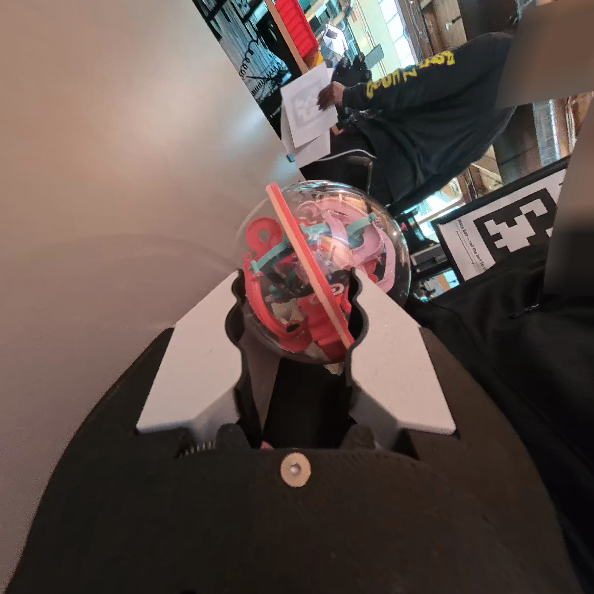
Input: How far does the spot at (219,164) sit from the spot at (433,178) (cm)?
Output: 125.7 cm
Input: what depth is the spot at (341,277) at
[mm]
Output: 149 mm
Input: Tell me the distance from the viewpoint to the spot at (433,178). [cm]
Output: 122.8 cm
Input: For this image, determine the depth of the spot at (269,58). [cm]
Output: 383.7 cm
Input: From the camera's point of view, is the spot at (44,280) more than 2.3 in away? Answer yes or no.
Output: Yes
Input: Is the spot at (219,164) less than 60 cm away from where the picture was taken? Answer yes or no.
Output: Yes
